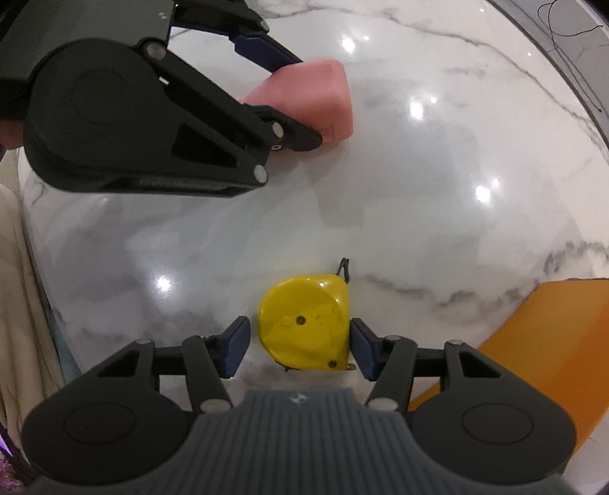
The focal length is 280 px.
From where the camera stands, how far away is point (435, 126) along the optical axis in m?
0.166

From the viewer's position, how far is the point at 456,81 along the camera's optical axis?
0.552 ft

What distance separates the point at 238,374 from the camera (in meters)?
0.158

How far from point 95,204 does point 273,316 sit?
0.162 meters

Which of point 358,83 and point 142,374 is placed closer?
point 142,374

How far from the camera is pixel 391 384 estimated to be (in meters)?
0.065

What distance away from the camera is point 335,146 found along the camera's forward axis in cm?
16.7

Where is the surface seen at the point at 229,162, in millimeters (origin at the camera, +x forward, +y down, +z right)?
(99, -35, -26)

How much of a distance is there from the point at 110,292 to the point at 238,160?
5.55 inches

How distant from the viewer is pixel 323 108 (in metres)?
0.129

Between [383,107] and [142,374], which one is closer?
[142,374]

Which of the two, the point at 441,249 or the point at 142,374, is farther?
the point at 441,249

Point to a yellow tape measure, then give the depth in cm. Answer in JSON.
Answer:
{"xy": [305, 320], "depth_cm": 12.7}

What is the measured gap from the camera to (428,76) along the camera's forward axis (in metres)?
0.169

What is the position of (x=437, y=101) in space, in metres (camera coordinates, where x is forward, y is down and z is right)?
(0.167, -0.113, 0.100)

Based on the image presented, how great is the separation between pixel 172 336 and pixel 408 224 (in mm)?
160

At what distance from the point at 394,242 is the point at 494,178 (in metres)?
0.094

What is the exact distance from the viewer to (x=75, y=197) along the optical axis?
0.569 ft
